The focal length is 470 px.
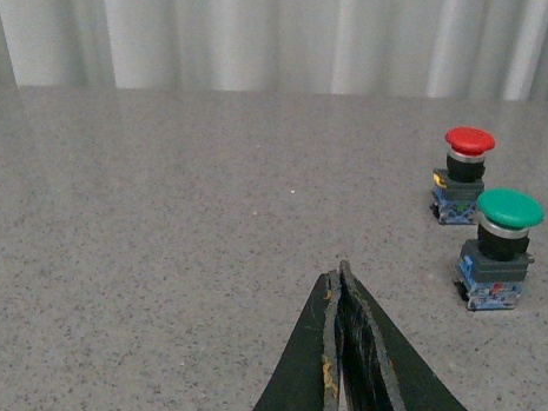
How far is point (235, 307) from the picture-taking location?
1.012 feet

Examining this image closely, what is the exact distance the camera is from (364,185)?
1.474ft

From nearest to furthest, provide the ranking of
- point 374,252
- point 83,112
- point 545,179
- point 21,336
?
point 21,336 → point 374,252 → point 545,179 → point 83,112

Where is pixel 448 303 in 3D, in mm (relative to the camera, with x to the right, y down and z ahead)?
(116, 65, 313)

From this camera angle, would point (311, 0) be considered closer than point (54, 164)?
No

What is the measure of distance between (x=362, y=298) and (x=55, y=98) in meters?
0.68

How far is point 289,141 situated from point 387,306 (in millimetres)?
272

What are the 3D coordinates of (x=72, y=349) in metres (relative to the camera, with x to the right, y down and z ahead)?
(-0.117, 0.083, 0.279)

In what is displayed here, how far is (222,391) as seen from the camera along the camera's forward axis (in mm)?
255

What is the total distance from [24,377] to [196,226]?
16.4 centimetres

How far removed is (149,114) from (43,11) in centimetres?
22.6

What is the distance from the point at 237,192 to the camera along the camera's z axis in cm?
43.6

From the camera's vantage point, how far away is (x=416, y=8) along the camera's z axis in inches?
24.77

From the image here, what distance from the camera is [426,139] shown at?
547 millimetres

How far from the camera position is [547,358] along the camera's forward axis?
0.901 ft

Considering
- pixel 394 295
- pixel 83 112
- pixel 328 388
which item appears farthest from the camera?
pixel 83 112

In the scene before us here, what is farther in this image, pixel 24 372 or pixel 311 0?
pixel 311 0

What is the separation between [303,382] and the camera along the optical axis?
69 mm

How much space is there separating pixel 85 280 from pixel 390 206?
25.5cm

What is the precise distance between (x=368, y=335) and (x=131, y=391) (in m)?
0.21

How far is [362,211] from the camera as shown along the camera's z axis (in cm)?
40.9

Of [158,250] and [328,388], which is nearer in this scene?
[328,388]

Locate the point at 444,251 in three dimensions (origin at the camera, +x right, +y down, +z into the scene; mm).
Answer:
(132, 35, 362)
